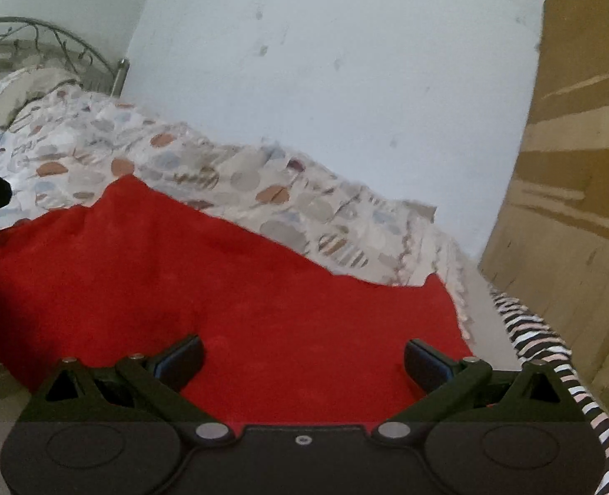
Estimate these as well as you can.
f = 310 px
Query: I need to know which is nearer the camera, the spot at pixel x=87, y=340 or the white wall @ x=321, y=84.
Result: The spot at pixel x=87, y=340
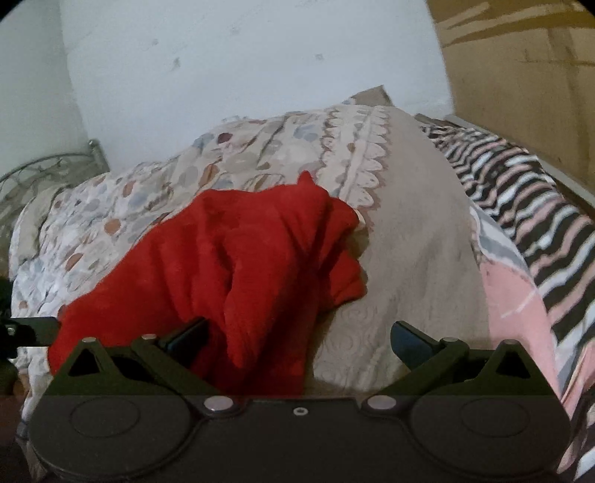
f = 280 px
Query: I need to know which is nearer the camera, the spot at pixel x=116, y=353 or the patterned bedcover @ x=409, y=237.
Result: The spot at pixel x=116, y=353
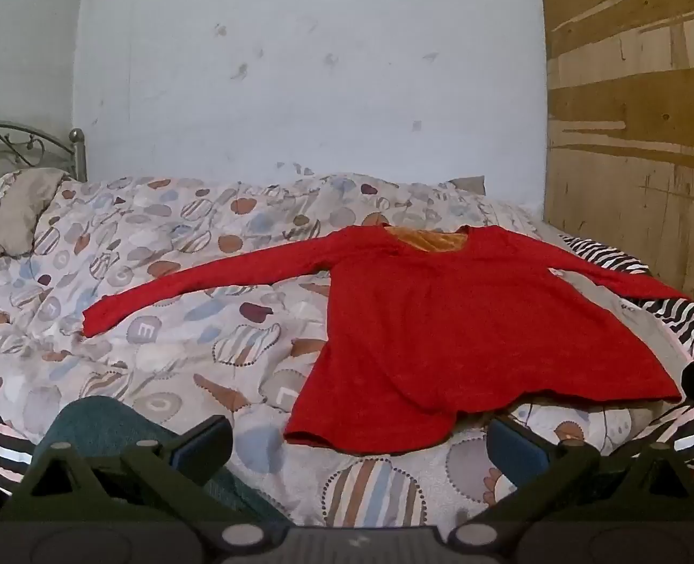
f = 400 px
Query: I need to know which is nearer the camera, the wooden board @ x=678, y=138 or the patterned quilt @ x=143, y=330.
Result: The patterned quilt
